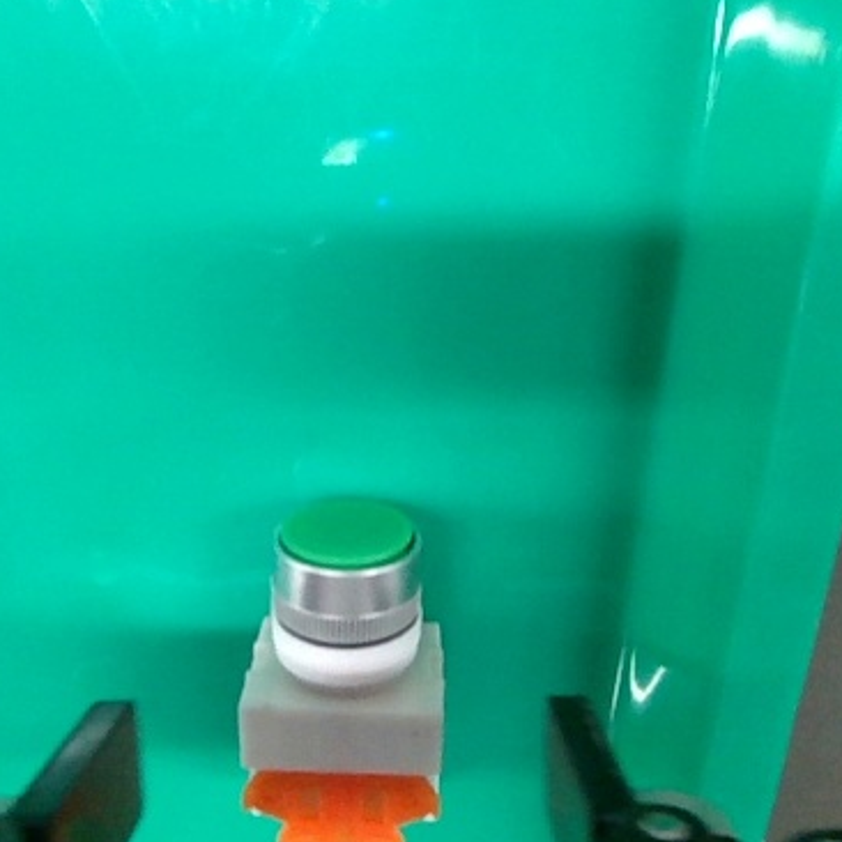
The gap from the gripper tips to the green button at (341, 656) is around 2.5 cm.
